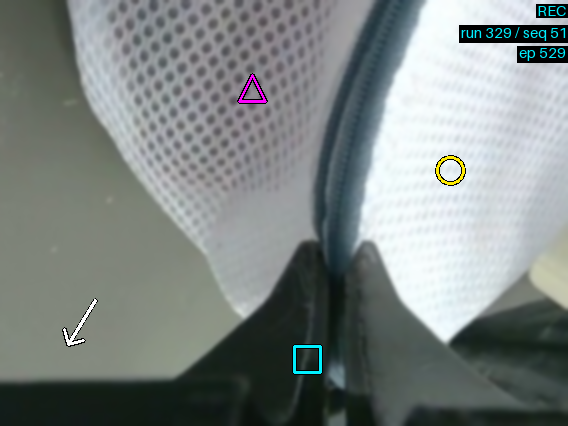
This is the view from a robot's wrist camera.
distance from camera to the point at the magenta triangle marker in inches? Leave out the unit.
6.1
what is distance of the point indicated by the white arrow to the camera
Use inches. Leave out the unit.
10.3
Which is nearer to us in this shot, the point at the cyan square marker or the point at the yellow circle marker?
point at the cyan square marker
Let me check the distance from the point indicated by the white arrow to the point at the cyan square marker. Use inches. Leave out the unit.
7.7
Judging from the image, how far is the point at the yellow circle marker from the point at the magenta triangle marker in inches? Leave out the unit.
2.0
